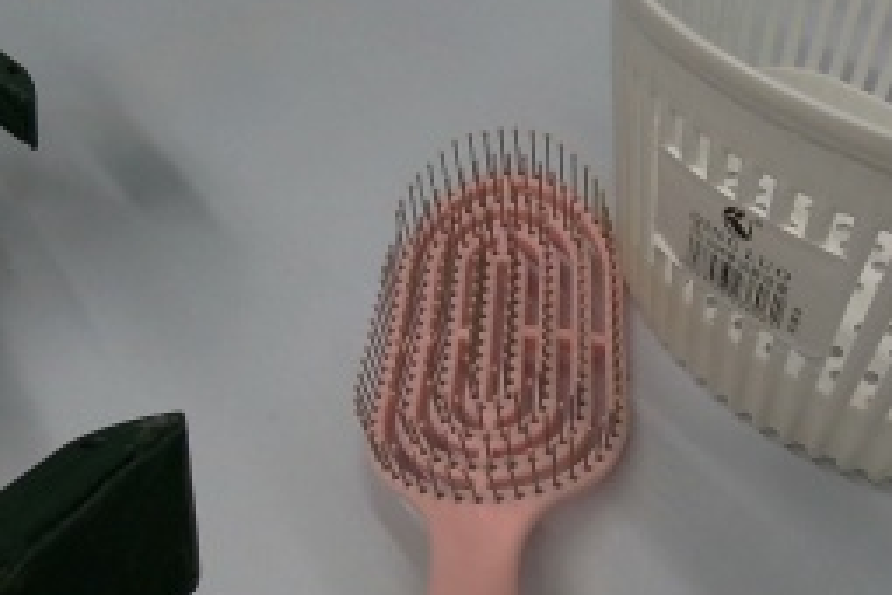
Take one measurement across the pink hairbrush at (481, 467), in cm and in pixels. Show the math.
Real size ≈ 5.8 cm
Opposite edges: (382, 473), (613, 461)
Size in the image = sqrt((613 - 382)^2 + (473 - 461)^2) = 231 px
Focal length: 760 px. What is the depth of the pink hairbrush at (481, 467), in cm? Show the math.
Distance from the camera = focal length * real size / size in the image = 760 * 5.8 / 231 = 19.1 cm
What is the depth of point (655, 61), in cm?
15.2
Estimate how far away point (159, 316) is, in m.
0.256
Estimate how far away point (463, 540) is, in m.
0.173
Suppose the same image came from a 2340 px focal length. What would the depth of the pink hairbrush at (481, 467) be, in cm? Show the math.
Distance from the camera = focal length * real size / size in the image = 2340 * 5.8 / 231 = 58.8 cm
